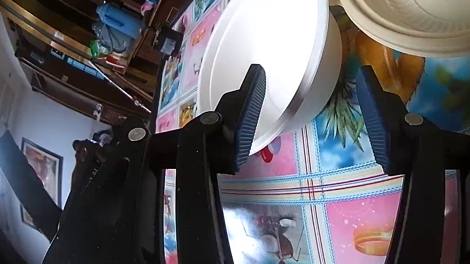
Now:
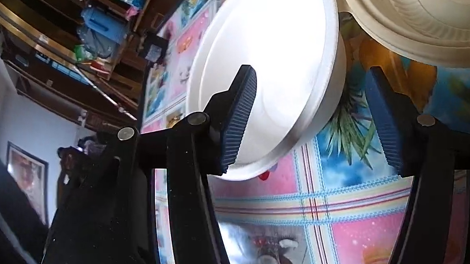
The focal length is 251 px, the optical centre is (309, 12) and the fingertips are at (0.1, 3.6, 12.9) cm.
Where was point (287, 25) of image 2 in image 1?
[289, 18]
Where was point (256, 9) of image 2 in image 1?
[260, 3]
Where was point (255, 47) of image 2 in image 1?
[260, 38]
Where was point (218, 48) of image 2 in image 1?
[226, 43]
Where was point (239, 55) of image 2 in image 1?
[246, 49]
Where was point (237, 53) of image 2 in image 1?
[244, 48]
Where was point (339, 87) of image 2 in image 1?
[333, 77]
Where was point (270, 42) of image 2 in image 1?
[273, 34]
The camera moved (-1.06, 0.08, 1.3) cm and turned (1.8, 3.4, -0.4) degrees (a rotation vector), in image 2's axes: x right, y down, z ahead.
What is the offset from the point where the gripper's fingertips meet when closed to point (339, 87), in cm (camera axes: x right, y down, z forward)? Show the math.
Same point in image 1: (333, 77)
Lens distortion: small
Corrected for the turn = (333, 77) rotated by (-1.8, -3.4, 0.4) degrees = (318, 85)
Shift in x = 318 - 339 = -21 px
Pixels from centre = 318 - 309 = 9 px
Depth = (focal length * move right - pixels from centre * move ahead) / shift = (251 * (-1.06) - 9 * 1.3) / (-21) = (-266.06 - 11.7) / (-21) = -277.76 / (-21) = 13.2 cm
Right of the camera ≈ 1.6 cm
Down from the camera ≈ 4.1 cm
From the fingertips = (right, down, depth) - fingertips = (1.6, 4.1, 13.2) - (0.1, 3.6, 12.9) = (1.5, 0.5, 0.3) cm
Between the fingers? yes
